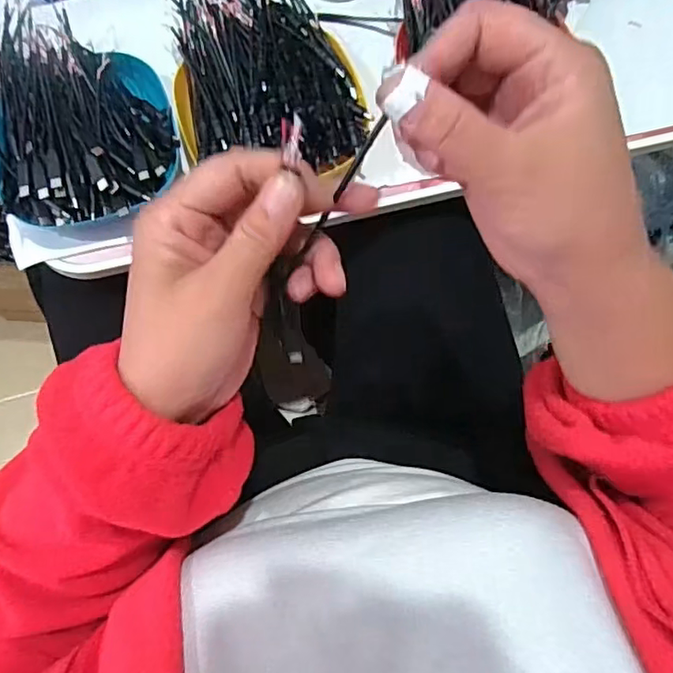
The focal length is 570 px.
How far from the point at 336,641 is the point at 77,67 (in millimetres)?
425

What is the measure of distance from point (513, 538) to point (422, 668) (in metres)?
0.076

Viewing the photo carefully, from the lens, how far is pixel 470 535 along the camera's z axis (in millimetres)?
272

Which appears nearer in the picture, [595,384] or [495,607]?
[495,607]

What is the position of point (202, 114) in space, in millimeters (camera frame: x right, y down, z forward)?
(-100, -164, 419)

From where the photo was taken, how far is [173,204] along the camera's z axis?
0.751 ft

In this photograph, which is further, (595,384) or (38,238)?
(38,238)

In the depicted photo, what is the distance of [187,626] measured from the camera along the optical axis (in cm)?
23.9

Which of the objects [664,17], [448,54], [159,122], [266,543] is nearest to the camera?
[448,54]

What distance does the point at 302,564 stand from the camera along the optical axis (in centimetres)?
26.2

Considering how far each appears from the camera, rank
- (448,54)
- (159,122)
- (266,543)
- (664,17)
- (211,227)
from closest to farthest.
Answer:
(448,54) < (211,227) < (266,543) < (159,122) < (664,17)

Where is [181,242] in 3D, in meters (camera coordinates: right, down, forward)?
(-0.064, -0.039, 0.230)

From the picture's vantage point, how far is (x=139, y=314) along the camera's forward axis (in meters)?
0.233

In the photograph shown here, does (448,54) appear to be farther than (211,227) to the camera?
No

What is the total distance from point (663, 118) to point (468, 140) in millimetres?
353

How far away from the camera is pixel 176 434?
0.771ft

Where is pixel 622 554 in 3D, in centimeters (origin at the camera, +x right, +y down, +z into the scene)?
(12.3, 9.5, 25.3)

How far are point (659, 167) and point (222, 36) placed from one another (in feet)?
1.930

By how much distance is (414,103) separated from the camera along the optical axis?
214 mm

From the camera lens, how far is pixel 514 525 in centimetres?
27.4

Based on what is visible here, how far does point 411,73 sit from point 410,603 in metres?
0.213

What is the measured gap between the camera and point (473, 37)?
21.8 centimetres

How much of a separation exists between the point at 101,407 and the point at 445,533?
17.0cm
